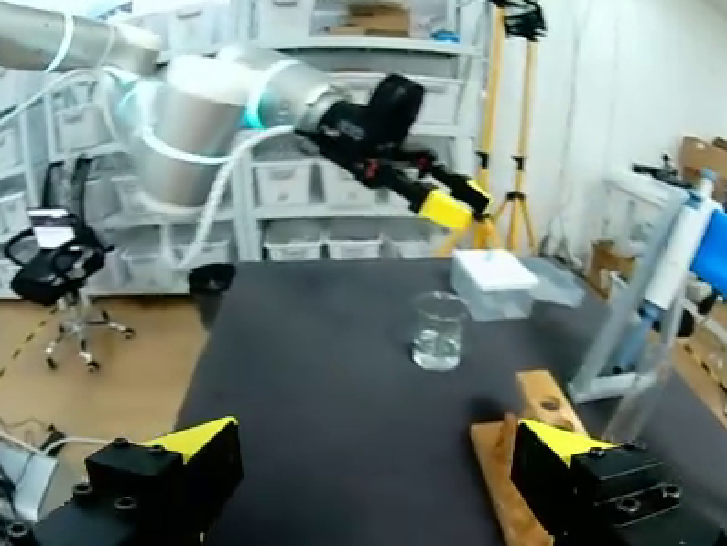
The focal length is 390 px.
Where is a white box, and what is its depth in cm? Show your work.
Position in the image: (284, 173)
Edge pixels: (282, 152), (282, 206)
Size in pixels = 206 - 152 = 54 px
Actual size ≈ 26.4 cm
Distance = focal length × actual size / size in pixels = 390 × 26.4 / 54 = 190.7 cm
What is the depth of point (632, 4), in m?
1.820
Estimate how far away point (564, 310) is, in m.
0.616
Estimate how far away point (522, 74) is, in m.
2.060
